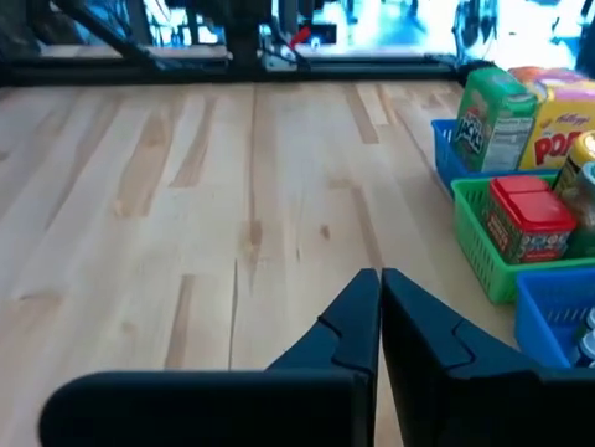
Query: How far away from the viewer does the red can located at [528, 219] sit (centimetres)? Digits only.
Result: 29.2
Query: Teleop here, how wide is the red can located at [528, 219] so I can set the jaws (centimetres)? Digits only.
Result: 7.0
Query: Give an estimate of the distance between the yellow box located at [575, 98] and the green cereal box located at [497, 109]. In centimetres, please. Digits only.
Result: 7.4
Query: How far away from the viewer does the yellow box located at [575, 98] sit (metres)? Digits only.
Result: 0.362
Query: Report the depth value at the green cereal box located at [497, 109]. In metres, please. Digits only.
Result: 0.358
